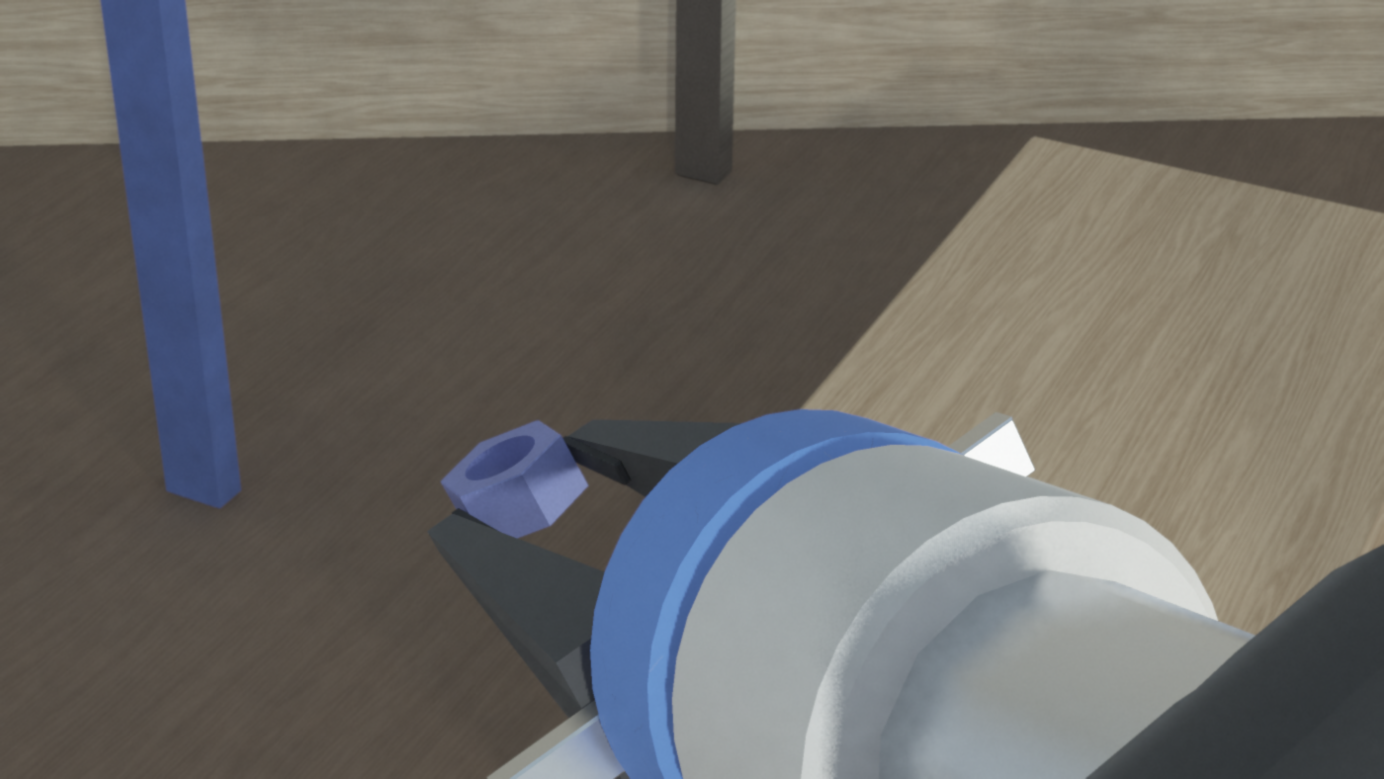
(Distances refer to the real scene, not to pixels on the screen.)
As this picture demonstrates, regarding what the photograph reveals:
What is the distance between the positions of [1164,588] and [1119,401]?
112.6 cm

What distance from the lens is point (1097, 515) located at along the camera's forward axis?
334 millimetres

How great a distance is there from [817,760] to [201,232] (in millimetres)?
1676

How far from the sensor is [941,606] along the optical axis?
32.3 cm

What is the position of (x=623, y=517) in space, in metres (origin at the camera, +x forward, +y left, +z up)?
(2.064, 0.061, -0.113)

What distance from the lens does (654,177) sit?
2614mm

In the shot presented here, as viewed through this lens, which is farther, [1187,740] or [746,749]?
[746,749]

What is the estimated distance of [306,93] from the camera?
2654mm

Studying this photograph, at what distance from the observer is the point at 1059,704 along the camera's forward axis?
0.296 m

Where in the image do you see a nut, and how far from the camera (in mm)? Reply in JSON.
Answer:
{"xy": [517, 479], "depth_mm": 494}

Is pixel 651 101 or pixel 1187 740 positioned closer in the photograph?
pixel 1187 740

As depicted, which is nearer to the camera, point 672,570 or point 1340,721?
point 1340,721

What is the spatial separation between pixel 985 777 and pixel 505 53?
239.7 centimetres

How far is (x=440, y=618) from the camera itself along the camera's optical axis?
76.39 inches

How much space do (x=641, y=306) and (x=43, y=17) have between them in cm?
77.1

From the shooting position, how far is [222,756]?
5.883 ft

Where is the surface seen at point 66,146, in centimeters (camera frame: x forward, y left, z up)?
(266.2, 71.4, 27.7)

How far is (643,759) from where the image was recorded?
372 mm
